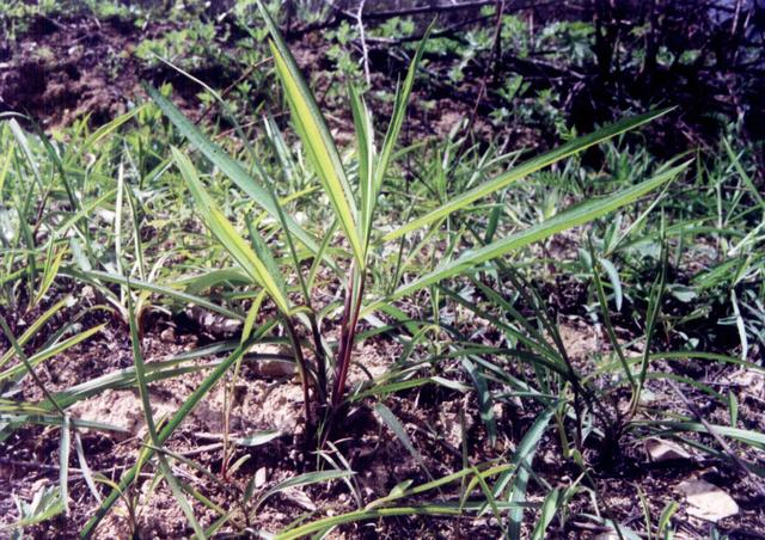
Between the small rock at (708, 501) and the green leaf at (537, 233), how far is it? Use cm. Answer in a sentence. That's roughly 22.2 centimeters.
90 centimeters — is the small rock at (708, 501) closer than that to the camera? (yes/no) yes
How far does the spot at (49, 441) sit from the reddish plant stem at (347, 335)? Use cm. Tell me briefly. About 19.6 centimeters.
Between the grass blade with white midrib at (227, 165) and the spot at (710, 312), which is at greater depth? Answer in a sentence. The spot at (710, 312) is further.
